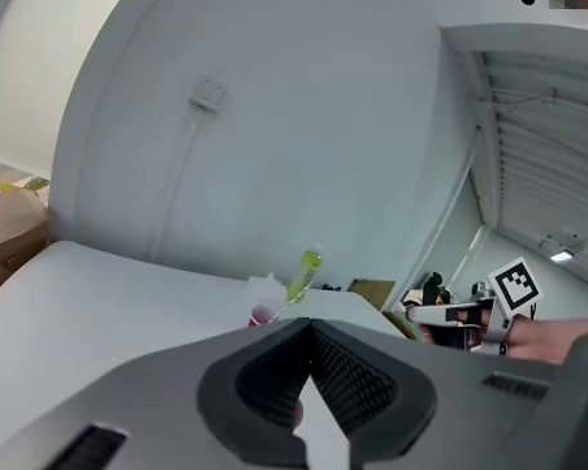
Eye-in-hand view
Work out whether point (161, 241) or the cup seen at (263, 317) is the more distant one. point (161, 241)
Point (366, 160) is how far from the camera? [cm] 79.9
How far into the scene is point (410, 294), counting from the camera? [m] 2.483
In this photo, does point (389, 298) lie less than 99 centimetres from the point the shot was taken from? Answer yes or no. no
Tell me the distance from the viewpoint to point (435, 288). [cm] 232.4
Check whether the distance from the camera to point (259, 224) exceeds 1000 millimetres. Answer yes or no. no
